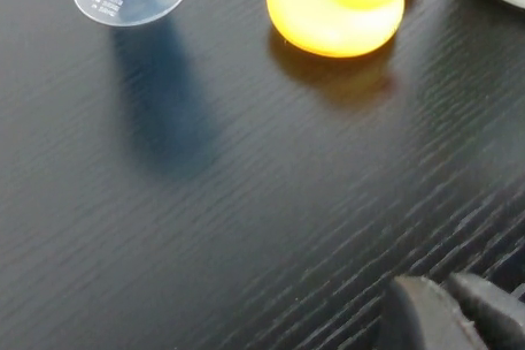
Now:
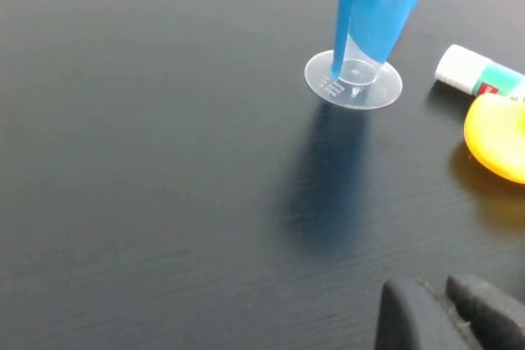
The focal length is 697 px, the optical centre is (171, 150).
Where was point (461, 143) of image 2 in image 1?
[272, 26]
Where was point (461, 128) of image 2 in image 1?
[269, 3]
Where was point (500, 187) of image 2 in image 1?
[328, 65]
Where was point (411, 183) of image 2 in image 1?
[226, 104]
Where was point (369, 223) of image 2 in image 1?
[186, 181]
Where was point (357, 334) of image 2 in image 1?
[199, 345]
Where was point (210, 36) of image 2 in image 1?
out of view
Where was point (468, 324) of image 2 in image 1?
on the gripper
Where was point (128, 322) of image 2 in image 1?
out of view
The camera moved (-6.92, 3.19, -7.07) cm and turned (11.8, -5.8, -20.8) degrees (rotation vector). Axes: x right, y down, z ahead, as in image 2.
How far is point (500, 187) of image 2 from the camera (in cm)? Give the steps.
In image 1: (328, 65)
Lens distortion: small
Corrected for the turn = (328, 65) rotated by (-11.8, 5.8, 20.8) degrees = (398, 282)
Disparity in x = 398 - 500 = -102 px
Pixels from centre = 398 - 171 = 227 px
Depth = (focal length · move right - pixels from centre · move ahead) / disparity = (697 · (-6.92) - 227 · (-7.07)) / (-102) = (-4823.24 - (-1604.89)) / (-102) = -3218.35 / (-102) = 31.6 cm
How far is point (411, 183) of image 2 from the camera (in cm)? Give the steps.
In image 1: (226, 104)
Lens distortion: small
Corrected for the turn = (226, 104) rotated by (-11.8, 5.8, 20.8) degrees = (284, 282)
Disparity in x = 284 - 411 = -127 px
Pixels from centre = 284 - 171 = 113 px
Depth = (focal length · move right - pixels from centre · move ahead) / disparity = (697 · (-6.92) - 113 · (-7.07)) / (-127) = (-4823.24 - (-798.91)) / (-127) = -4024.33 / (-127) = 31.7 cm
